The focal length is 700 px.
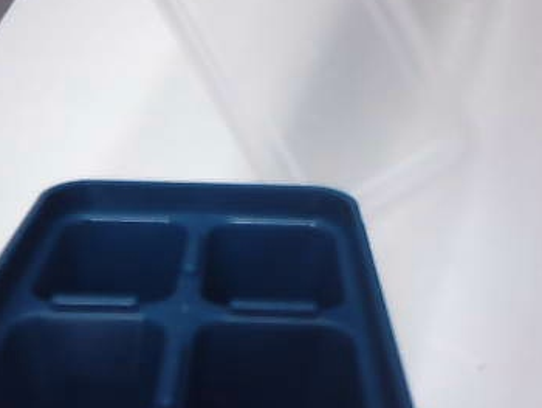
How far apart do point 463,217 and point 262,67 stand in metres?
0.144

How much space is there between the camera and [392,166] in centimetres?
34.8

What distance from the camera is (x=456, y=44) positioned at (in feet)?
1.292

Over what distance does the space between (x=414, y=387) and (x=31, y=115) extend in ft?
0.848

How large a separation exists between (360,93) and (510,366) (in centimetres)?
16.3

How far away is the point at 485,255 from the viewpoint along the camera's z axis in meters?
0.314

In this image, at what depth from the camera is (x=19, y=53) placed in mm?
431

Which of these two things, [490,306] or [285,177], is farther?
[285,177]

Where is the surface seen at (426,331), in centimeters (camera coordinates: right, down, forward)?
(6.4, 5.3, 29.4)

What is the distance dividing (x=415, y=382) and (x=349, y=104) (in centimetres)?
15.6

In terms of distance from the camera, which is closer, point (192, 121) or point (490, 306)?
point (490, 306)

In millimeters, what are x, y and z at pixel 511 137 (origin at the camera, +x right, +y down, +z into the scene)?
(116, -32, 351)

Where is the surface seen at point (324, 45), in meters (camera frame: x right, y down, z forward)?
(0.030, -0.089, 0.405)

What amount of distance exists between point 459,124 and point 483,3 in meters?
0.093

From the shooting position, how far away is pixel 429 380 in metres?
0.280

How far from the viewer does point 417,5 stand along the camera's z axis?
417mm

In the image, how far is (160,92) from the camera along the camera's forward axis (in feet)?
1.309

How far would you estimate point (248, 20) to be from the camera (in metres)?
0.427

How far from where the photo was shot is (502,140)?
0.351 metres

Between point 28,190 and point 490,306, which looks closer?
point 490,306

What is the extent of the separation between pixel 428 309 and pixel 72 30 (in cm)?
28.3
